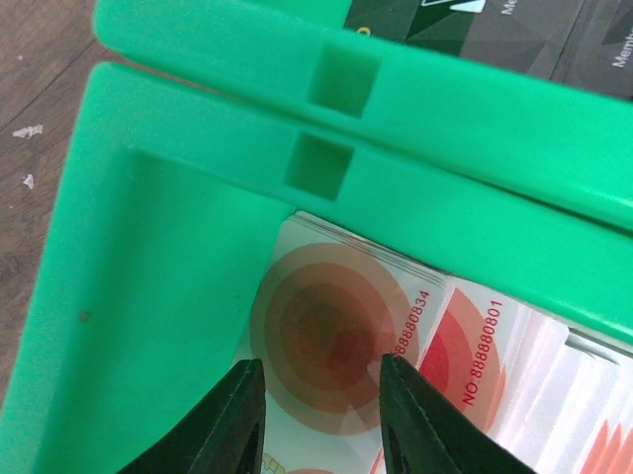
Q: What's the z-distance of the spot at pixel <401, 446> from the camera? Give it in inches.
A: 3.2 inches
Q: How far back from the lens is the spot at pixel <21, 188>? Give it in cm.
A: 15.5 centimeters
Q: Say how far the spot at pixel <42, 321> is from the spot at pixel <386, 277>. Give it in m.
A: 0.072 meters
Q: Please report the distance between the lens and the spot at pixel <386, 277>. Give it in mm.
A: 99 millimeters
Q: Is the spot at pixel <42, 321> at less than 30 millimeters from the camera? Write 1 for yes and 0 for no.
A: 0
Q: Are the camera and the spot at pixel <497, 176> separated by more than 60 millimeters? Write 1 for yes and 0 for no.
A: 0
